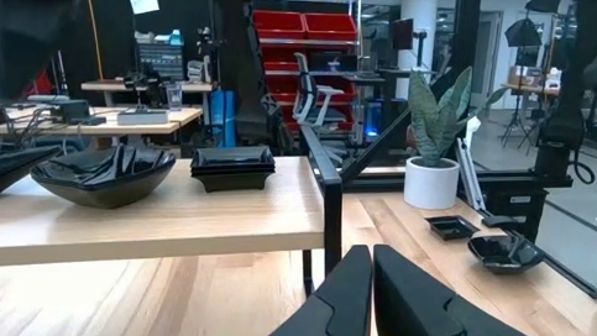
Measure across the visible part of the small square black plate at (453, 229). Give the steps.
Physical size ≈ 6.8 cm
Opposite edges: (431, 228), (476, 228)
Size in pixels = 476 − 431 = 45 px
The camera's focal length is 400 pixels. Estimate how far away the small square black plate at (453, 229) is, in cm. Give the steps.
Depth = focal length × physical size ÷ size in pixels = 400 × 6.8 ÷ 45 = 60.4 cm
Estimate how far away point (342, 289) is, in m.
0.077
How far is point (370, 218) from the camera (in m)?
0.662
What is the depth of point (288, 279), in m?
0.488
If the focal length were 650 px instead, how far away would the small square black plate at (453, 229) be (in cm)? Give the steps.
Depth = focal length × physical size ÷ size in pixels = 650 × 6.8 ÷ 45 = 98.2 cm
